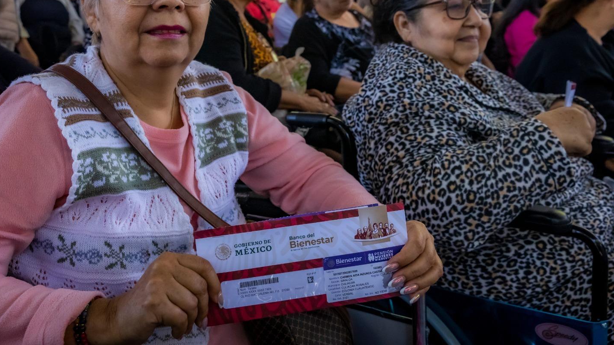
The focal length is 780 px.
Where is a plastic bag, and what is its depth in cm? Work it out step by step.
Pixel: (289, 72)
Opposite edges: (256, 74), (310, 70)
Apparent size = sqrt((310 - 256)**2 + (74 - 70)**2) = 54 px
Physical size ~ 20.0 cm
Depth = focal length * physical size / apparent size = 780 * 20.0 / 54 = 288.9 cm
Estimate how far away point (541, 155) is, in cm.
182.3
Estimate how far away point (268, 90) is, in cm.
272.7
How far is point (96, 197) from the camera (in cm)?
156.0
